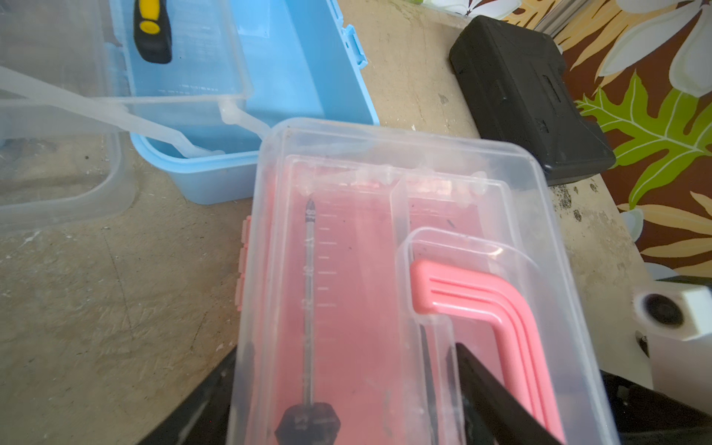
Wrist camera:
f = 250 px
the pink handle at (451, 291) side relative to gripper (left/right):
right
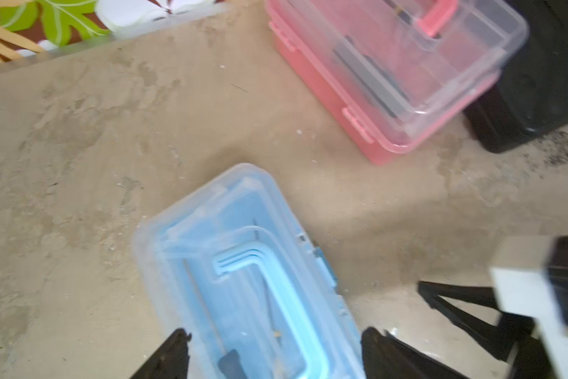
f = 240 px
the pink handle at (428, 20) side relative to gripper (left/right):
right
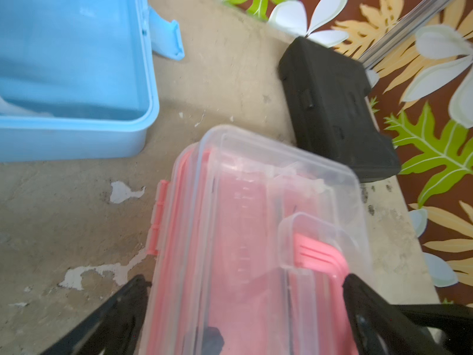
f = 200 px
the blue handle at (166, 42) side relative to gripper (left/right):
left
